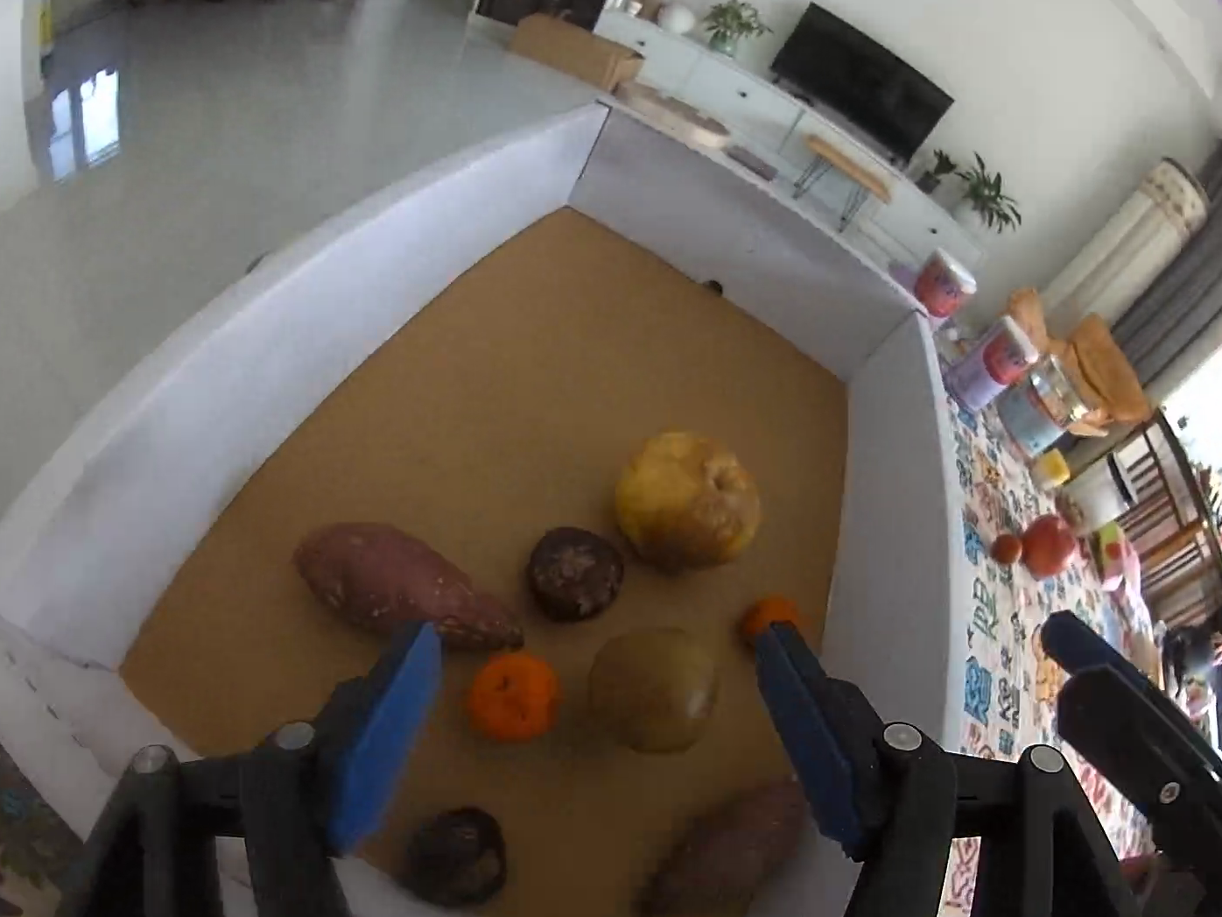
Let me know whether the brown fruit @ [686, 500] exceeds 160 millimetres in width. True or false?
False.

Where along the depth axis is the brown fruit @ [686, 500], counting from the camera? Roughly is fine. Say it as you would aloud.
Two hundred twenty-four millimetres.

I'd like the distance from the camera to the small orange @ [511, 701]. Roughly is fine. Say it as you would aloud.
One hundred seventy-six millimetres.

